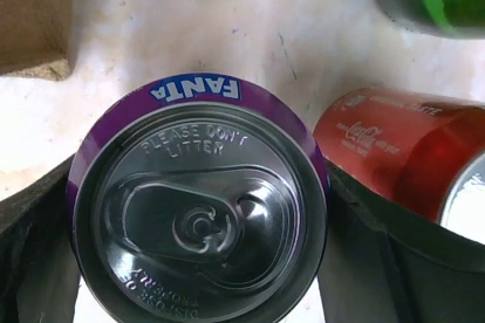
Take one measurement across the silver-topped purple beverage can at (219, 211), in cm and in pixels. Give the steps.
Real span ≈ 5.5 cm
Edge pixels: (68, 202), (325, 218)
Apparent span = √((325 − 68)² + (218 − 202)²) = 257 px
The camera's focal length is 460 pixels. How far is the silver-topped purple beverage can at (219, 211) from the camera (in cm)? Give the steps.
Depth = focal length × real span ÷ apparent span = 460 × 5.5 ÷ 257 = 9.8 cm
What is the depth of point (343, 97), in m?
0.226
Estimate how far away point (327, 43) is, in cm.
23.2
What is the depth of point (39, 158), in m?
0.226
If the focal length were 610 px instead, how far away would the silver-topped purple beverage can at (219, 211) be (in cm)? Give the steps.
Depth = focal length × real span ÷ apparent span = 610 × 5.5 ÷ 257 = 13.1 cm
